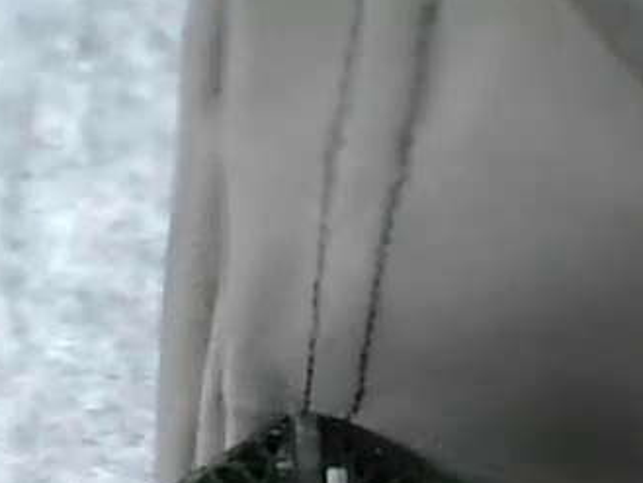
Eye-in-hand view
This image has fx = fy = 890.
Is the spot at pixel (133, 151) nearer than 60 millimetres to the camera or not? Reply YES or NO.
NO
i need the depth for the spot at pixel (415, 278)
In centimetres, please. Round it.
Around 11 centimetres.
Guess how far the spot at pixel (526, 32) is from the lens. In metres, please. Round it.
Around 0.10 metres.
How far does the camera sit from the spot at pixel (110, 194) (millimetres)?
It's about 111 millimetres away.
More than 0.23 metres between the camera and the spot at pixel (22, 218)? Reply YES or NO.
NO
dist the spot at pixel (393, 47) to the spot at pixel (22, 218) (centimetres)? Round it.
Roughly 5 centimetres.
